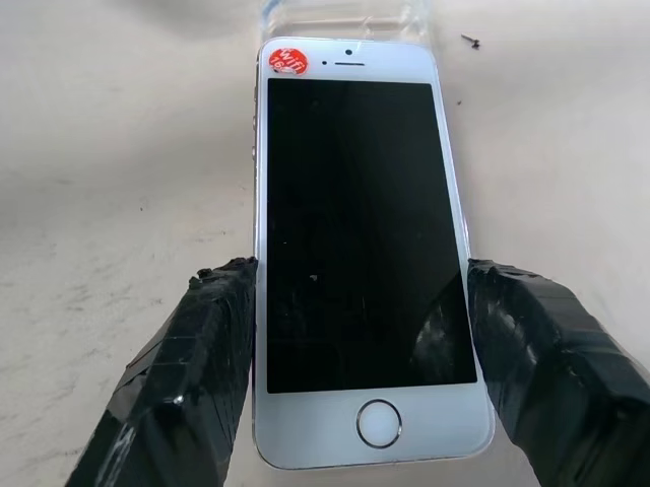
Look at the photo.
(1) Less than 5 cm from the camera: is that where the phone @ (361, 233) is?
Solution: No.
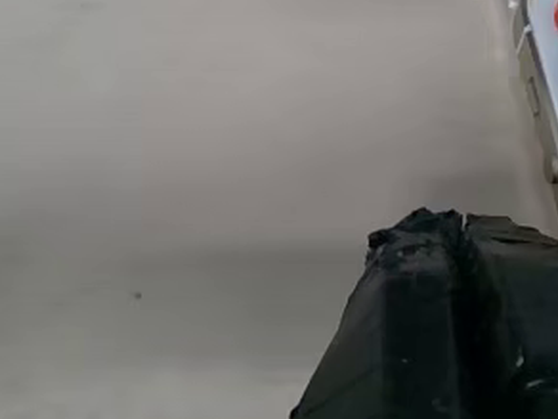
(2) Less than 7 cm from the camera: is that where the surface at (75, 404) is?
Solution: No.
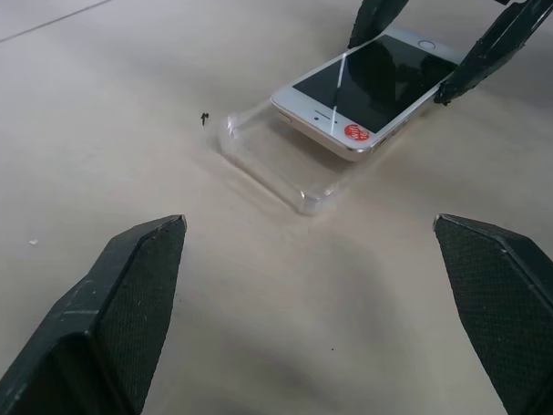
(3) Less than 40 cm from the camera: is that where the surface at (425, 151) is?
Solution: Yes.
